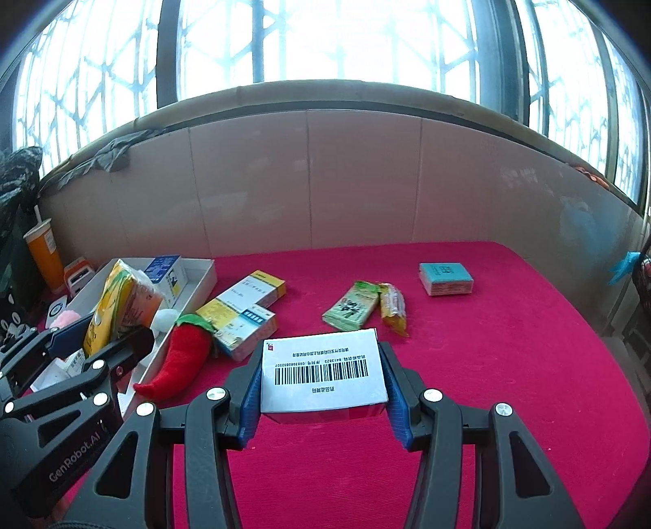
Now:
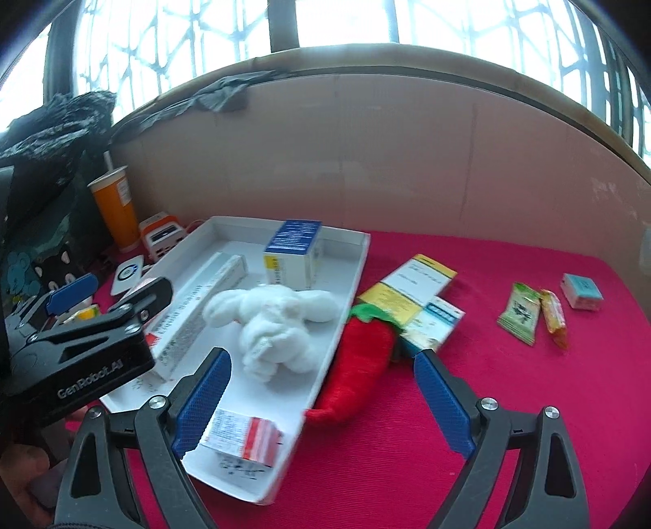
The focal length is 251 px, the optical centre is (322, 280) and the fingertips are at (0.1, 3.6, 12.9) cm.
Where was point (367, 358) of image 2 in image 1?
[181, 352]
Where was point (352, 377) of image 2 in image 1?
[170, 365]
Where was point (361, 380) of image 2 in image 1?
[177, 367]
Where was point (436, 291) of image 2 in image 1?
[258, 300]
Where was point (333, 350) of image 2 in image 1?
[164, 348]
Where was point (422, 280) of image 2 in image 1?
[249, 291]
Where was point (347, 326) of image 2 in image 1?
[172, 331]
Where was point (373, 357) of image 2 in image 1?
[186, 351]
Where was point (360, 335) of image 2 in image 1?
[177, 336]
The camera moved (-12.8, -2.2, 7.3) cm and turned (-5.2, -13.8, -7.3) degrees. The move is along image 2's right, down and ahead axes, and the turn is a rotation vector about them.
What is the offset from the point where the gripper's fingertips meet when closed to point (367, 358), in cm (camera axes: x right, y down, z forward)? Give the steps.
Match in image 1: (181, 352)
Lens distortion: too large to triangulate
Depth by eye ≈ 18.2 cm
Right of the camera ≈ 3.5 cm
Down from the camera ≈ 5.9 cm
Offset = (right, down, depth) − fingertips = (3.5, 5.9, 18.2) − (0.1, 3.6, 12.9) = (3.4, 2.3, 5.3) cm
Between the fingers? no
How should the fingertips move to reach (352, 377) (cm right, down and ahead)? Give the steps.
Match in image 1: (170, 365)
Lens distortion: too large to triangulate
Depth by eye ≈ 17.2 cm
Right of the camera ≈ 2.2 cm
Down from the camera ≈ 7.0 cm
Offset = (right, down, depth) − fingertips = (2.2, 7.0, 17.2) − (0.1, 3.6, 12.9) = (2.1, 3.4, 4.3) cm
Between the fingers? no
